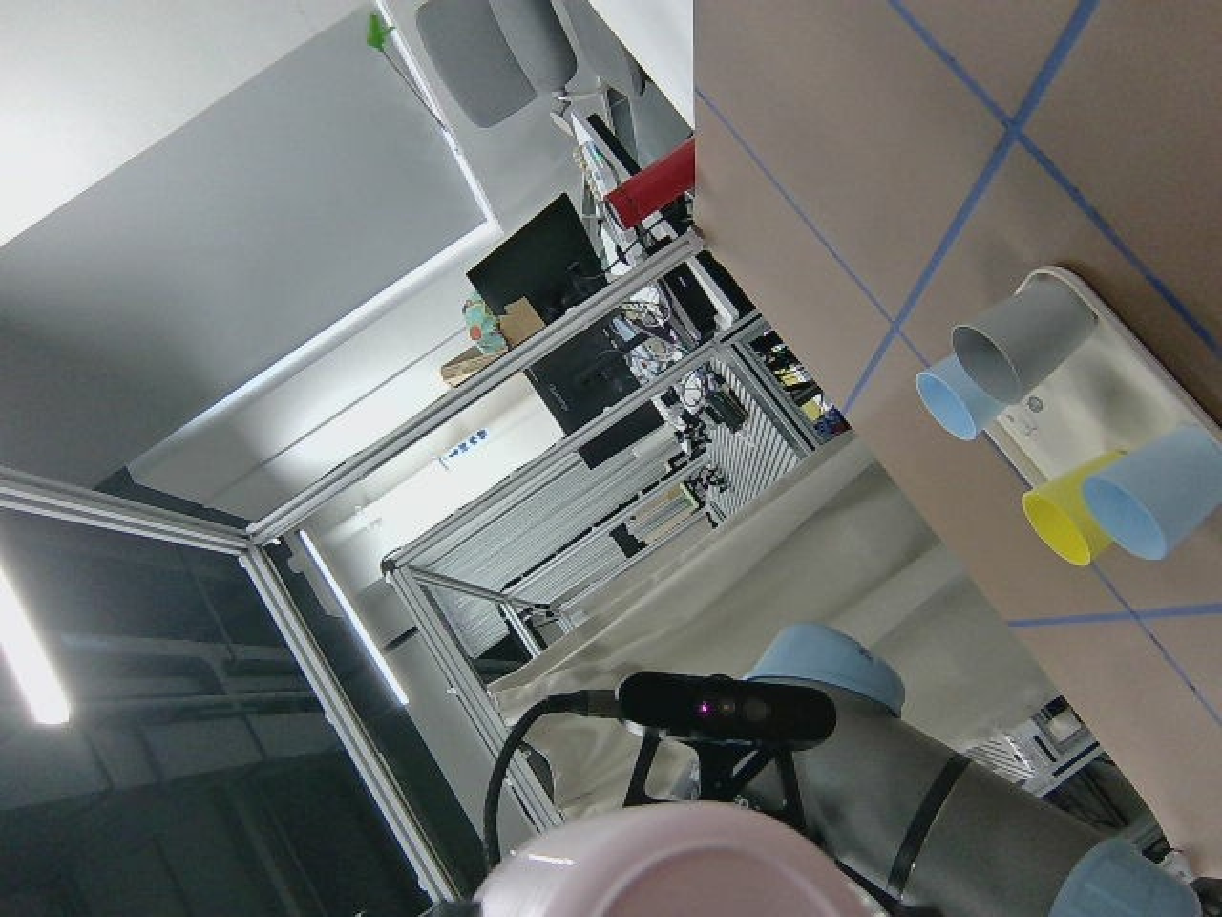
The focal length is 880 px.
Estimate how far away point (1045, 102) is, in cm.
58.7
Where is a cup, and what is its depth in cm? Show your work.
Pixel: (1159, 491)
Opposite edges: (1140, 450), (1186, 534)
Apparent span = √((1186 − 1140)² + (534 − 450)²) = 96 px
True span ≈ 6.6 cm
Depth = focal length × true span / apparent span = 880 × 6.6 / 96 = 60.5 cm
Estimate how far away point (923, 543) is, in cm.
193.0
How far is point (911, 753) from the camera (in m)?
0.46
